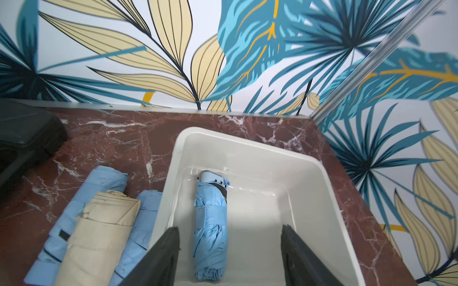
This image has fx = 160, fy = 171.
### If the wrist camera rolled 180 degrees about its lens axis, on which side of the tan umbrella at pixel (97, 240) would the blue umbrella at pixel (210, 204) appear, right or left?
left

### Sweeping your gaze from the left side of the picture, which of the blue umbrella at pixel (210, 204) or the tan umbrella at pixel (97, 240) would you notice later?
the blue umbrella

